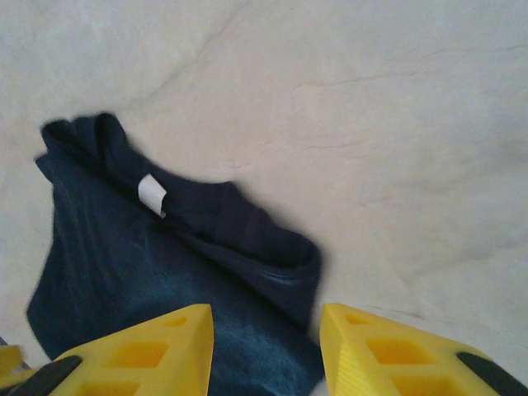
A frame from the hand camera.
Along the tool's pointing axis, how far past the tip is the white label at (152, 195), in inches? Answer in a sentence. The fingertips would draw even with the white label at (152, 195) after a forward move of 5.4 in.
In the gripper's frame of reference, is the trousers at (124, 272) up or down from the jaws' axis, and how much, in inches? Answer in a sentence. The gripper's vertical error to the trousers at (124, 272), expressed in its own frame, is 3.2 in down.
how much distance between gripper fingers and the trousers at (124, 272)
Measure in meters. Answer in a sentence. Measured at the fingertips, my distance to the trousers at (124, 272) is 0.177 m.
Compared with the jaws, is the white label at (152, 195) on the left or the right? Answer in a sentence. Relative to my fingers, the white label at (152, 195) is on my left.
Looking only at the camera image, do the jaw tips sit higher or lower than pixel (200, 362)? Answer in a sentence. The jaw tips are higher in the camera image.
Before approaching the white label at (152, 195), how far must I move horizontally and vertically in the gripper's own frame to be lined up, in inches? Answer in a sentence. The alignment correction needed for the white label at (152, 195) in the tool frame is 3.1 in left and 1.0 in down.
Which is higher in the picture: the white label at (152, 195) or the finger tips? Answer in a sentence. The white label at (152, 195) is higher in the picture.
